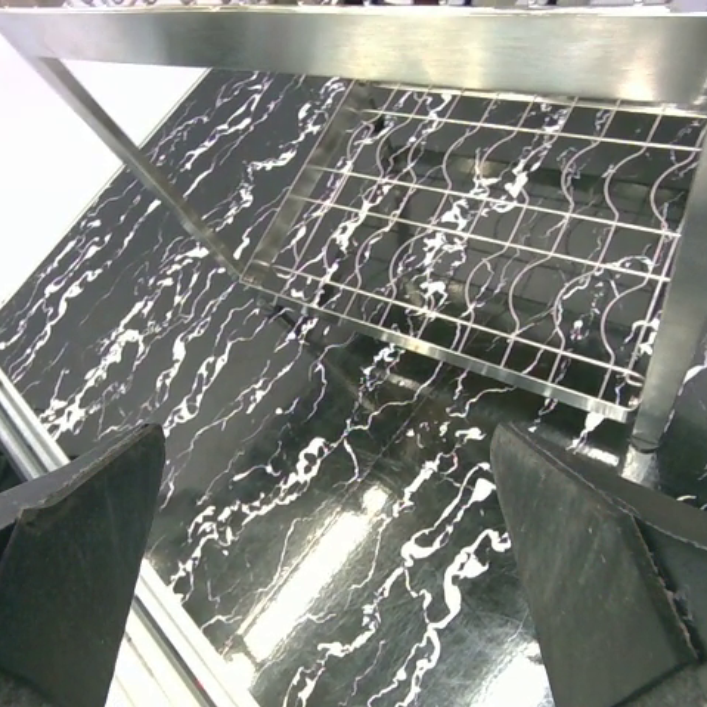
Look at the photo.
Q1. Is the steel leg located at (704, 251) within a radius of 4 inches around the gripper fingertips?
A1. No

